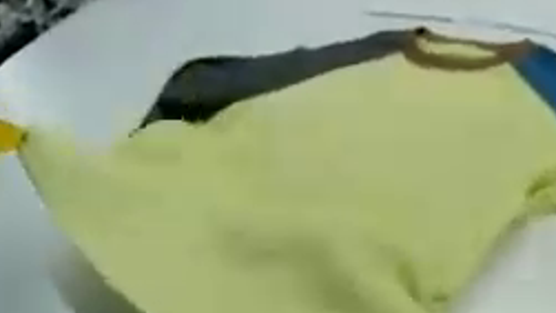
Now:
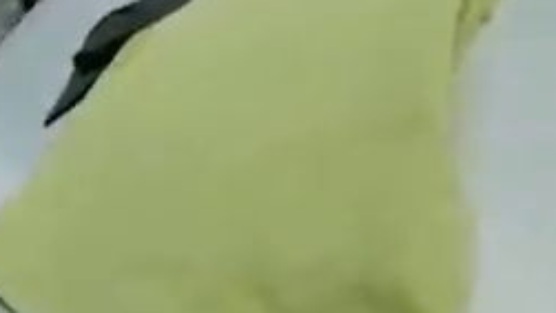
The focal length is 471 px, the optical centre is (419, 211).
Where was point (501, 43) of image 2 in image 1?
[543, 282]
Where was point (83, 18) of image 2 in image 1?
[173, 33]
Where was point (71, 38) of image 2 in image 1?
[159, 54]
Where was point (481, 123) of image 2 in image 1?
out of view
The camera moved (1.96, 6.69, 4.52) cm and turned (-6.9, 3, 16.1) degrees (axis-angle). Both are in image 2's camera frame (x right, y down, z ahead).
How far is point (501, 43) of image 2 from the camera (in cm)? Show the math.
In image 1: (543, 282)
Lens distortion: too large to triangulate
Depth: about 20.3 cm
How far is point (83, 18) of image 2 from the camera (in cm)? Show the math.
In image 1: (173, 33)
Lens distortion: too large to triangulate
Depth: about 57.2 cm
